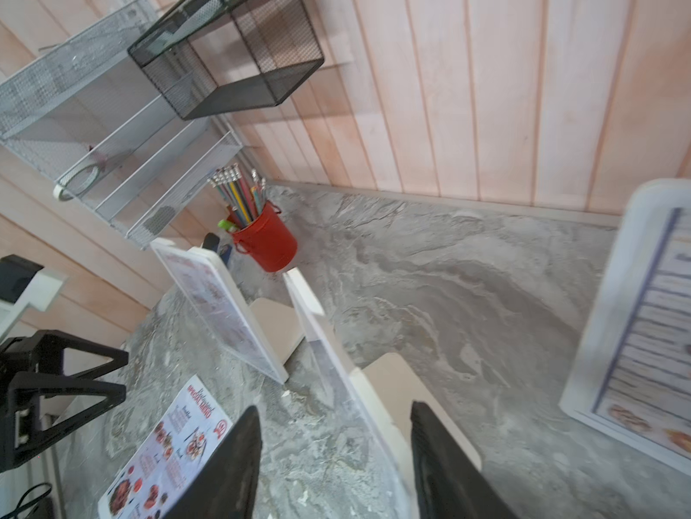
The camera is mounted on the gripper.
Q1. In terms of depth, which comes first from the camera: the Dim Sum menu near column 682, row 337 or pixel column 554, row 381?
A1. the Dim Sum menu near column 682, row 337

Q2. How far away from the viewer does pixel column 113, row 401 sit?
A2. 0.266 m

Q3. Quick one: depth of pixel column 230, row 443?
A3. 0.076 m

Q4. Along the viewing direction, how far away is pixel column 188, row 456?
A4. 0.434 m

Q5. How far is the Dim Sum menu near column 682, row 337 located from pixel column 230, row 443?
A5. 0.275 m

